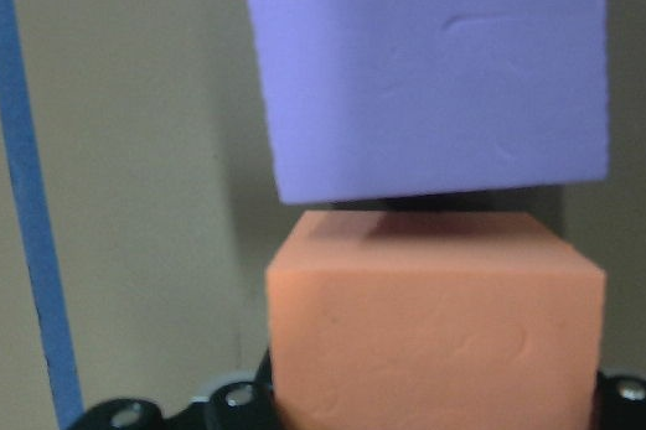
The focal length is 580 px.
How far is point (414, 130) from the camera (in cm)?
10.3
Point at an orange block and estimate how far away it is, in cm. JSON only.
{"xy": [435, 345], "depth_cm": 10.5}
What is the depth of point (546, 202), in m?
0.167
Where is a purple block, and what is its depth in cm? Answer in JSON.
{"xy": [423, 48], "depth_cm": 10.0}
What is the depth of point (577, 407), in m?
0.105
